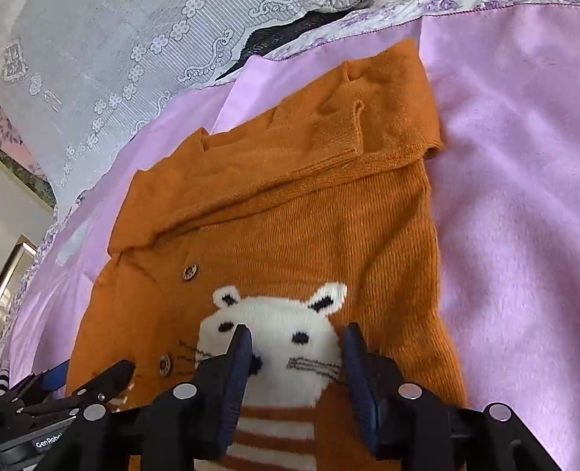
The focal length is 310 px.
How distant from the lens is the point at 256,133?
281 millimetres

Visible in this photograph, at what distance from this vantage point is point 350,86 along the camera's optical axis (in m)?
0.22

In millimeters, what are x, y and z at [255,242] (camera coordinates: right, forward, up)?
(-20, 179, -4)

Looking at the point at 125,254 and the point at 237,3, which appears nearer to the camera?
the point at 125,254

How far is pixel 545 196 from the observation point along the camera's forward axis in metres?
0.10

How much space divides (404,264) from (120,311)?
219 mm

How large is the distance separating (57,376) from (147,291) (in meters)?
0.13

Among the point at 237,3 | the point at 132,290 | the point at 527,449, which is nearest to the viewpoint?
the point at 527,449

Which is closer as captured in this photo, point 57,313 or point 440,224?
point 440,224

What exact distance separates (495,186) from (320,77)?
7.64 inches

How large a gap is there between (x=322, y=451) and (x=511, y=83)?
0.776 ft

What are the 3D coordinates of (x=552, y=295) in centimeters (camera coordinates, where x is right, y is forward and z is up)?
(9.3, 7.8, -2.0)

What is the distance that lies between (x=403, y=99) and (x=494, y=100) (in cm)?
6.3

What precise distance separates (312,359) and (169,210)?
0.22 meters

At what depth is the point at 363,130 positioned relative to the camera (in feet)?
0.60

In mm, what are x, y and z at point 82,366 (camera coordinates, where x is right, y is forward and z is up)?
(-181, 206, -109)

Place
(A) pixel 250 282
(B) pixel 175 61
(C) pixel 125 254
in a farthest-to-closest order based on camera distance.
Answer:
(B) pixel 175 61 > (C) pixel 125 254 > (A) pixel 250 282

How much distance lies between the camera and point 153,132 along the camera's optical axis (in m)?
0.48

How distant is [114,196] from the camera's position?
1.281 feet

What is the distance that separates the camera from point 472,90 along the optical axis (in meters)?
0.17

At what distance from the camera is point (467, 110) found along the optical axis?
157 millimetres

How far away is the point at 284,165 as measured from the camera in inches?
8.26
